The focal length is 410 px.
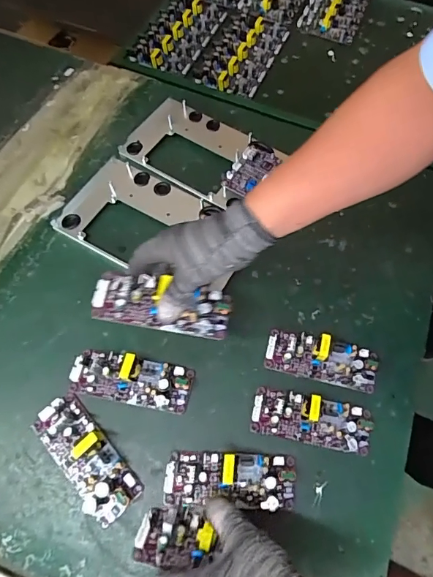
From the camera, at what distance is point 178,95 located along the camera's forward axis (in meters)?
0.71

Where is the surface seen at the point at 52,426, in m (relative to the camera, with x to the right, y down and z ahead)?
(-0.180, 0.148, 0.528)

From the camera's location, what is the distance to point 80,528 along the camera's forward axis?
1.656ft

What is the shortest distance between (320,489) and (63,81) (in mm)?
778

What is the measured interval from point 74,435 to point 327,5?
1075 millimetres

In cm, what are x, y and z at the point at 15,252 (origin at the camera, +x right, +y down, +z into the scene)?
(-27.7, -6.1, 62.1)

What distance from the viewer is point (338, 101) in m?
0.83

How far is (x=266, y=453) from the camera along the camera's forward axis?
513 millimetres

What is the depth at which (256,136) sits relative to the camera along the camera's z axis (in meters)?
0.68

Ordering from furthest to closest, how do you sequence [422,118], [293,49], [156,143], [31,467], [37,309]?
[293,49]
[156,143]
[37,309]
[31,467]
[422,118]

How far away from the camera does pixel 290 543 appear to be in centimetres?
48.1

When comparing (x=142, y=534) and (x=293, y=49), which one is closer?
(x=142, y=534)

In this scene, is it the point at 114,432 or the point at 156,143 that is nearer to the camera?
the point at 114,432

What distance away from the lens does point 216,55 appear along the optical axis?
0.85 m

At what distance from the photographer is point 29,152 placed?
689mm

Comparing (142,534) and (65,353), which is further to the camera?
(65,353)

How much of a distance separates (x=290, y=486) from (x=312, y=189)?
1.112 feet

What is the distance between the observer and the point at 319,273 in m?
0.59

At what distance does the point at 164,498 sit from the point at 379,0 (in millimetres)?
1204

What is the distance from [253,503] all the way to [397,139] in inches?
16.35

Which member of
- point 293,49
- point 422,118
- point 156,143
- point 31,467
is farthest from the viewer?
point 293,49

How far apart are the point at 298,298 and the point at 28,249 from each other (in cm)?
39.1

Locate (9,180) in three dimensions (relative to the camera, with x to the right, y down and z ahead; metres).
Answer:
(-0.317, -0.178, 0.671)
